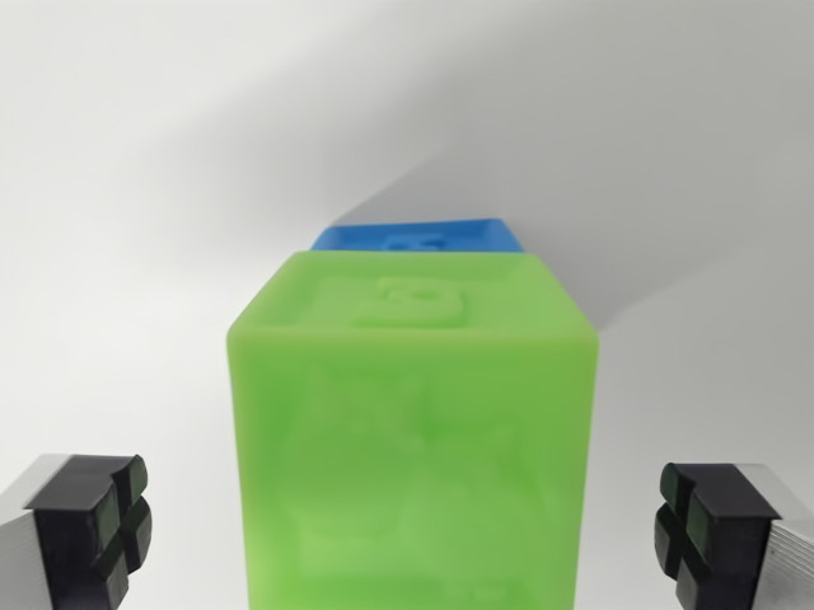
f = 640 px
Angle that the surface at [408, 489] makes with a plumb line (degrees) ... 89
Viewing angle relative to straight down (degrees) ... 17
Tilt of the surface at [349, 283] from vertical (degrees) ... 1
